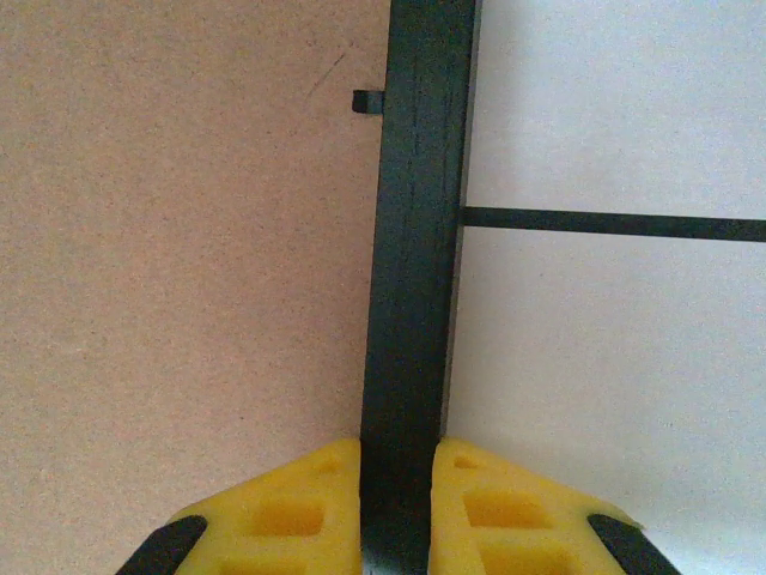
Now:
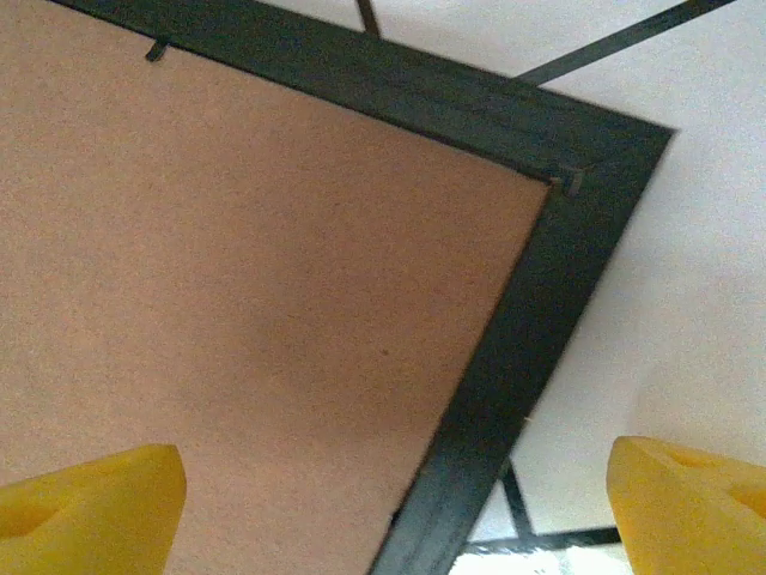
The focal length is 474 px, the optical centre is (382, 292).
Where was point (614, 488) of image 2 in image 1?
moved
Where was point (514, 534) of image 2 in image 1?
out of view
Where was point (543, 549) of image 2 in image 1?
out of view
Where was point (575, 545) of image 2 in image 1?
out of view
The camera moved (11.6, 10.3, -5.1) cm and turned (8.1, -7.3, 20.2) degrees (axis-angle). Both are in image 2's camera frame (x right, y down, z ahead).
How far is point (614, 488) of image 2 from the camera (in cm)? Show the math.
Match in image 1: it moved, so can't triangulate
Estimated depth: about 9.1 cm
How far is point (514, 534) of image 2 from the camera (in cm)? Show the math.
Match in image 1: out of view, so can't triangulate
Estimated depth: about 10.7 cm
